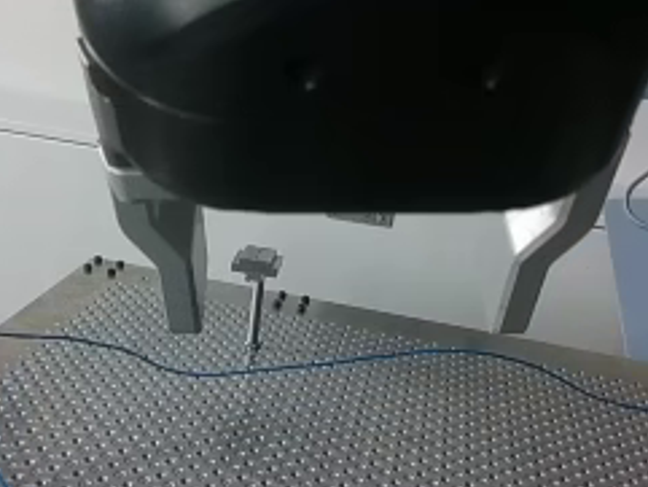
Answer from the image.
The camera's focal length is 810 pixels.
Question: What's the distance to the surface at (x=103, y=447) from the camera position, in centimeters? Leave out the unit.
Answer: 65.3

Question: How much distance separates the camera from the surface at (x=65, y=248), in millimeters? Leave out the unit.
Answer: 1552

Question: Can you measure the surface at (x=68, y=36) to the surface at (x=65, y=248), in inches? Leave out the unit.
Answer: 18.2

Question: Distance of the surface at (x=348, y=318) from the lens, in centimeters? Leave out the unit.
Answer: 96.0

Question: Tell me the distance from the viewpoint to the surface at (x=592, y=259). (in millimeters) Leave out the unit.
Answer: 1380

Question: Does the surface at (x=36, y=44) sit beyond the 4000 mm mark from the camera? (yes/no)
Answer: No.

